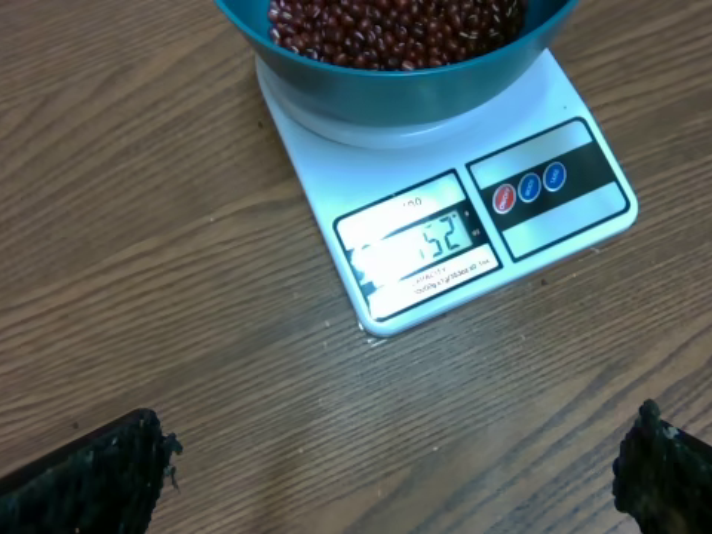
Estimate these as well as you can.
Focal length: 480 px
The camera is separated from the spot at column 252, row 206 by 270mm.
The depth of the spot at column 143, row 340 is 255mm.
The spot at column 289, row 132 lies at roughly 254mm from the camera.
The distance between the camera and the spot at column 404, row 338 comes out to 240mm.
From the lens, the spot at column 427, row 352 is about 236mm away.
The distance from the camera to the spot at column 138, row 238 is 272mm.
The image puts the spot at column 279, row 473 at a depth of 229mm.
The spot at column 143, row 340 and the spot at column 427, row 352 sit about 144mm from each other.
